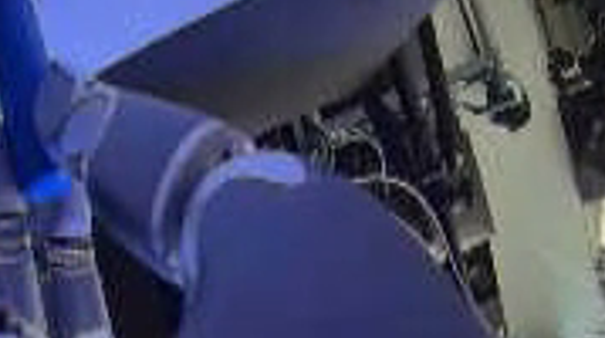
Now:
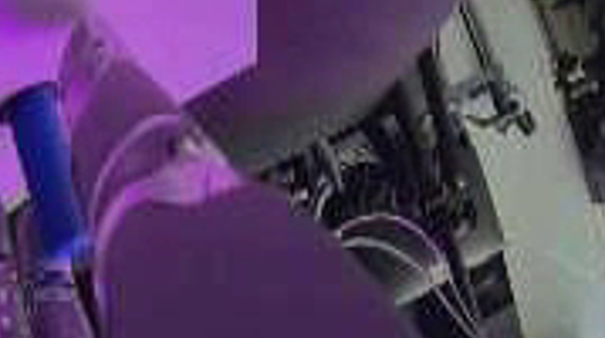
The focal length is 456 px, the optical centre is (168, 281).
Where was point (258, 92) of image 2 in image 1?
[260, 40]
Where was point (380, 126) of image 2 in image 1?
[379, 99]
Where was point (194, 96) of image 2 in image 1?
[191, 23]
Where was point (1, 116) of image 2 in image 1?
out of view
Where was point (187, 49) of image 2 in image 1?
out of view
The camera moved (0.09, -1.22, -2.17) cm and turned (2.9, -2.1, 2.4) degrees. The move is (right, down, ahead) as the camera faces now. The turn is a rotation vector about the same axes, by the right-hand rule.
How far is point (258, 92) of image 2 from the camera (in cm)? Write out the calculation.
Same point in image 1: (260, 40)
Lens distortion: too large to triangulate
Depth ~ 28.3 cm
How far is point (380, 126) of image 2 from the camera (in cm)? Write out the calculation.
Same point in image 1: (379, 99)
Lens distortion: too large to triangulate
Depth ~ 59.8 cm
